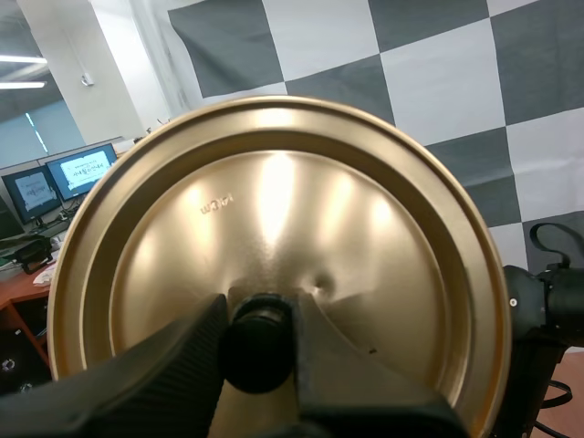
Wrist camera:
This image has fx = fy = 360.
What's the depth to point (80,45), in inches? That's 140.5 in.
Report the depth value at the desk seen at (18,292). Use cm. Estimated at 187.6 cm.
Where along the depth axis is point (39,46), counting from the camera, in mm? It's about 3695 mm away.
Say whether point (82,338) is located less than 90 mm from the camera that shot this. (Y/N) N
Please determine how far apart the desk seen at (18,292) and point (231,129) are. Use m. I get 2.310 m.
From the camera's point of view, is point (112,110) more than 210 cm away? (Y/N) Y
